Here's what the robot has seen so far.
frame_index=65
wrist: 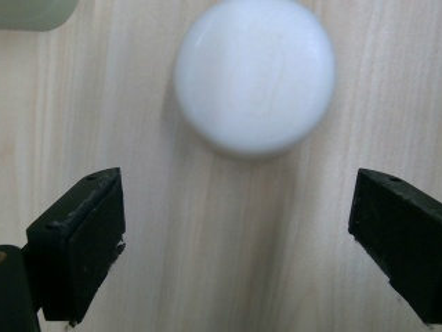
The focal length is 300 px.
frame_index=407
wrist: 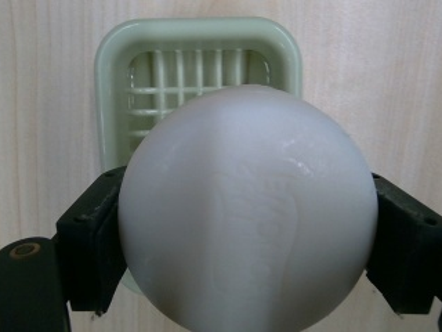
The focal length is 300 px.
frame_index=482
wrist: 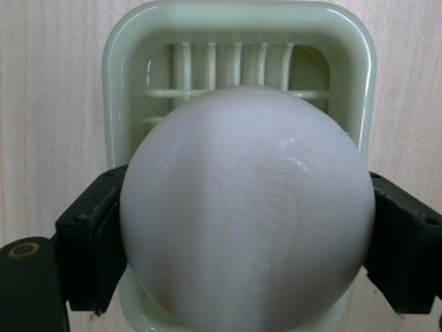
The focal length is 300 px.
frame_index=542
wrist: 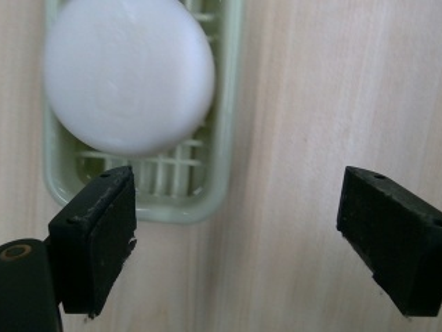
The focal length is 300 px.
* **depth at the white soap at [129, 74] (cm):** 10.7
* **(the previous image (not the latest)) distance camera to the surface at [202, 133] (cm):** 6.4
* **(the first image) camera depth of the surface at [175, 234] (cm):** 15.5
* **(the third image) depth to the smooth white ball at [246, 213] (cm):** 6.6
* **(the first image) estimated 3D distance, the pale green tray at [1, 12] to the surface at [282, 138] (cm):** 14.6
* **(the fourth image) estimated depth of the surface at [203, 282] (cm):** 17.4
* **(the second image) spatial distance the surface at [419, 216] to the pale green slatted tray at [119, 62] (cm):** 11.1
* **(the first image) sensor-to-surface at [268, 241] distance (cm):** 15.2
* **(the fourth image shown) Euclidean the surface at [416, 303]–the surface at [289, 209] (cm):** 9.6
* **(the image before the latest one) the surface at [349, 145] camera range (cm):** 7.1
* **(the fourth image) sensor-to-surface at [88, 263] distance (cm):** 6.6
